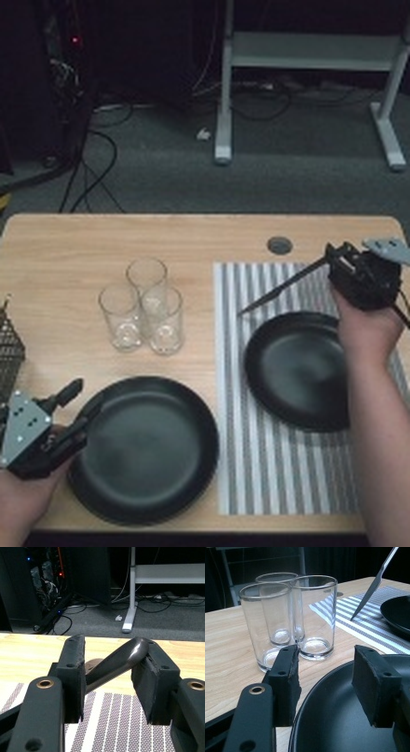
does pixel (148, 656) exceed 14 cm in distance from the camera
No
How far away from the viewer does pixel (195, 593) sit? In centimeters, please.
188
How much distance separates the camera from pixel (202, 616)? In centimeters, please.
162
